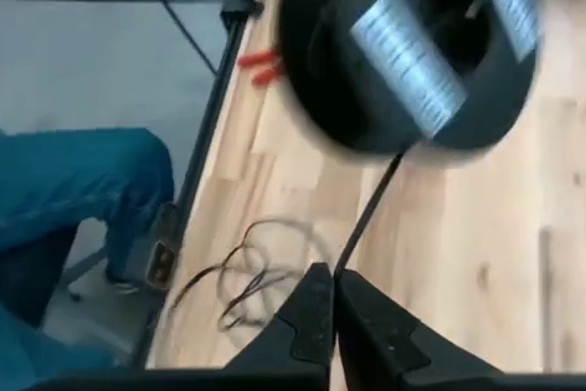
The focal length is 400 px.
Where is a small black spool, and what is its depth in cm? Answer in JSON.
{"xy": [345, 96], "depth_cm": 10.8}
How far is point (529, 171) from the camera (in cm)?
41.9
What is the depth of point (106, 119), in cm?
151.8
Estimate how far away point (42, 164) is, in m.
0.673
